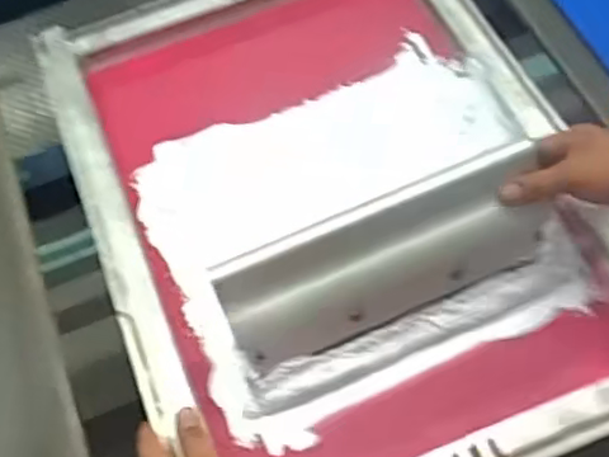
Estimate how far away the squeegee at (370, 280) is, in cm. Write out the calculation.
Opposite edges: (236, 346), (549, 212)
Physical size ~ 29.7 cm
Apparent size = sqrt((549 - 236)**2 + (346 - 212)**2) = 340 px
Focal length ~ 790 px
Distance from the camera = focal length * physical size / apparent size = 790 * 29.7 / 340 = 69.0 cm
